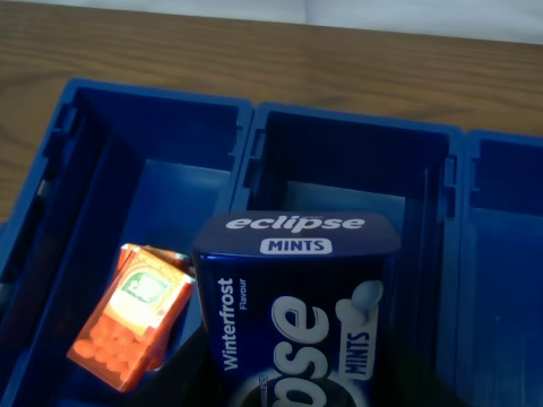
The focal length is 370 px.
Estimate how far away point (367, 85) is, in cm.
27.5
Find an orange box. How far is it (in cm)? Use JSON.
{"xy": [134, 322], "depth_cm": 17.8}
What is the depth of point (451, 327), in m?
0.14
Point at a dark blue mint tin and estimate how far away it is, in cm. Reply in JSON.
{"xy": [299, 305], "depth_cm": 6.6}
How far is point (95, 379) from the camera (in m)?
0.20
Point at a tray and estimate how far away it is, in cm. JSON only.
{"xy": [513, 260], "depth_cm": 22.5}
